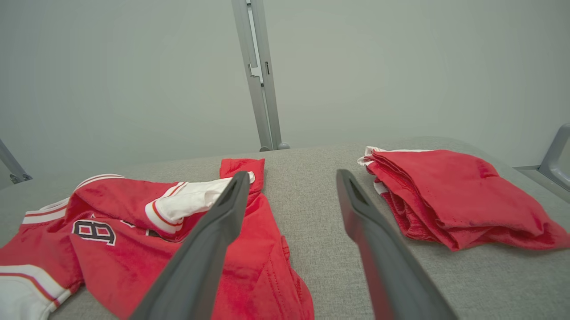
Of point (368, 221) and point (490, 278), point (490, 278) is lower.
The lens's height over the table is twenty centimetres.
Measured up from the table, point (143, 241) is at two centimetres.
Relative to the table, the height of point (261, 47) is sixteen centimetres.
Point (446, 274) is zero centimetres above the table.
